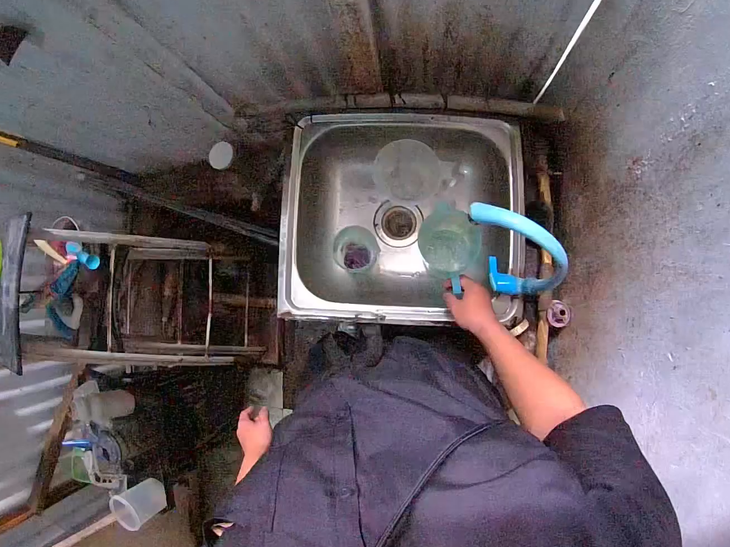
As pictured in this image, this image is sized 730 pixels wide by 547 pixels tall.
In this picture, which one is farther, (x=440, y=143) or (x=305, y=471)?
(x=440, y=143)

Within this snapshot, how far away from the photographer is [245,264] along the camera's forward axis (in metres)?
1.259

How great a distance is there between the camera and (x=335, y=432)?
280mm

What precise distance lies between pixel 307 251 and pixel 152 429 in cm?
69.6

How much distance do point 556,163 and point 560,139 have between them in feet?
0.177

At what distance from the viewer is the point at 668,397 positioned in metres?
0.259

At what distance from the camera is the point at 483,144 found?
26.70 inches

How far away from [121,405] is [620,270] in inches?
49.28

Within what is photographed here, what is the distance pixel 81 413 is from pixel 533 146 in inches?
57.39

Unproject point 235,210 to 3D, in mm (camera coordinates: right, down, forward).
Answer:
(-480, -237, 1199)

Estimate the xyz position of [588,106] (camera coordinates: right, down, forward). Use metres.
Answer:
(0.403, -0.304, 0.469)

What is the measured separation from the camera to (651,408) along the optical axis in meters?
0.288

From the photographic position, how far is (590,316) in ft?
1.639

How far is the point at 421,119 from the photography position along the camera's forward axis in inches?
26.38

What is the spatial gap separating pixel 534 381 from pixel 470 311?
0.175 metres

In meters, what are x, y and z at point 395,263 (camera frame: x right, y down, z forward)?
(0.068, -0.022, 0.778)

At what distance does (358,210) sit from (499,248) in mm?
328

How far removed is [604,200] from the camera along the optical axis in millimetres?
454

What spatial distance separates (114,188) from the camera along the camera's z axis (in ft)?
3.562
